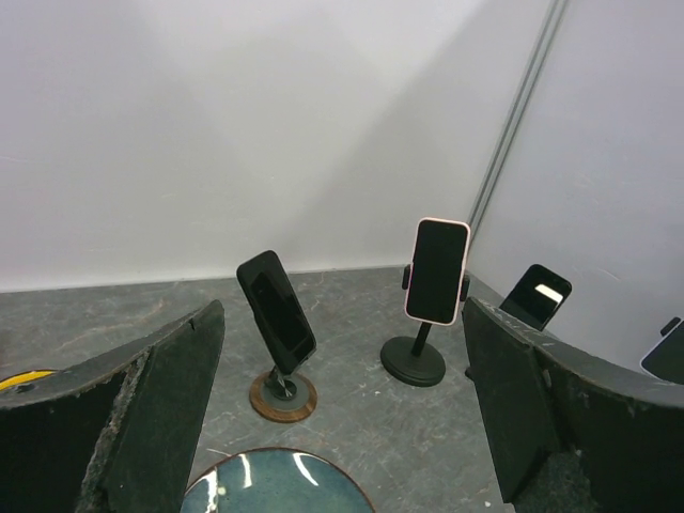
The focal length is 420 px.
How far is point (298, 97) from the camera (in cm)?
75.1
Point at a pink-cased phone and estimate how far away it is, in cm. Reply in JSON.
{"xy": [436, 270], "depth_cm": 59.6}
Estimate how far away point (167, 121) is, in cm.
66.6
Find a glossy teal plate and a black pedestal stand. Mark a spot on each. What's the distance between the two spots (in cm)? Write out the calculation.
Glossy teal plate: pixel (273, 490), depth ≈ 44.9 cm
Black pedestal stand: pixel (414, 361), depth ≈ 69.4 cm
Difference across the image ≈ 20.6 cm
Depth difference = 69.4 − 44.9 = 24.5 cm
Straight-line distance = √(difference across the image² + depth difference²) = √(20.6² + 24.5²) = 32.0 cm
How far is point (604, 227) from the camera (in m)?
0.87
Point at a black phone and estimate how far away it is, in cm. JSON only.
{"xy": [278, 311], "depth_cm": 53.2}
